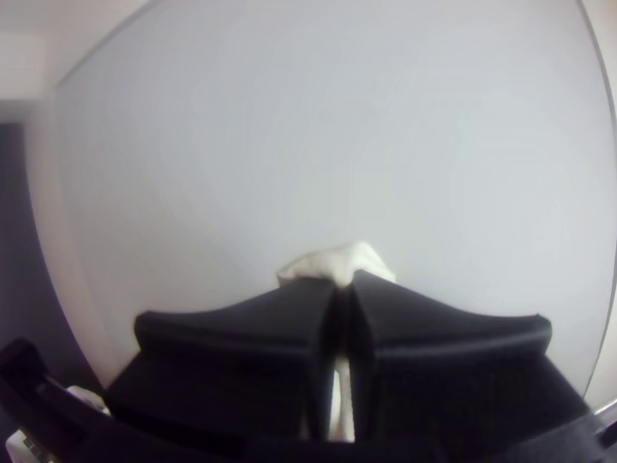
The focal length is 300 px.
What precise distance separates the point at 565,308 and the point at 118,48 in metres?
1.490

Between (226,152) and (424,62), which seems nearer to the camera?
(424,62)

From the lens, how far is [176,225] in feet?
2.402

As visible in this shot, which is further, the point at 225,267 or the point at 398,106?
the point at 225,267

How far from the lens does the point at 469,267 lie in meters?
0.561

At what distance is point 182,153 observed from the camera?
2.198 feet

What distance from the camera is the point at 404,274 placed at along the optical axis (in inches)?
23.73

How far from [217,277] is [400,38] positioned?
70.1cm

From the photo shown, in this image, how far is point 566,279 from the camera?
500 millimetres

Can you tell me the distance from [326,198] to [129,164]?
594 mm

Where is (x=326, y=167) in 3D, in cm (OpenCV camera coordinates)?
(3.5, -12.8, 58.3)

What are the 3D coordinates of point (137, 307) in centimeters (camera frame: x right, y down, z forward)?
(-60.3, 27.9, 88.6)

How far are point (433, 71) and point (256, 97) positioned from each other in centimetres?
37.2

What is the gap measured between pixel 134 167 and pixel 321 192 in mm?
561

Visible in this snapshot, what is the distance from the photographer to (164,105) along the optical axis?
2.139 ft

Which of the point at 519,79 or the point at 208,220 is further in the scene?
the point at 208,220

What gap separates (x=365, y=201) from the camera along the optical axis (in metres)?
0.582

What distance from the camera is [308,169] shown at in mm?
594

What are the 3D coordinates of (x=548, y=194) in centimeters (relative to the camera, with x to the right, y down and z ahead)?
(50.5, -6.5, 47.0)

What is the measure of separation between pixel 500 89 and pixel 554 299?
1.705ft

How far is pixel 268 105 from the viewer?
0.579 metres
